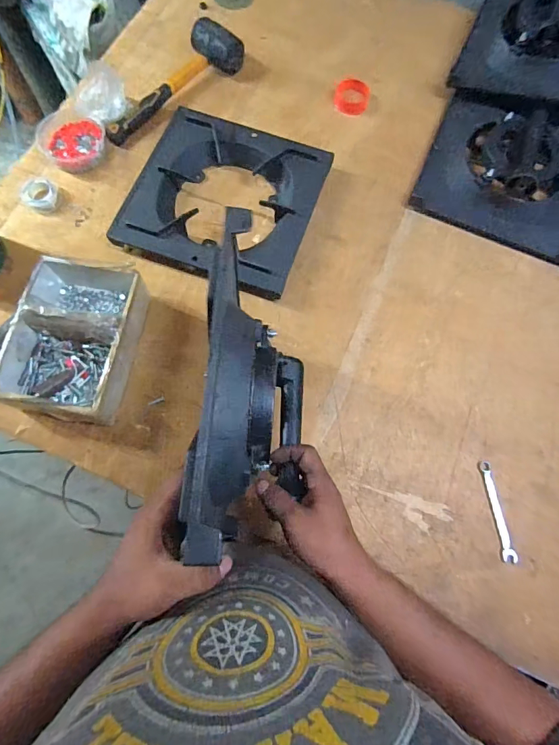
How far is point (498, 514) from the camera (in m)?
0.59
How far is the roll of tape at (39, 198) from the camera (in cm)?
70.8
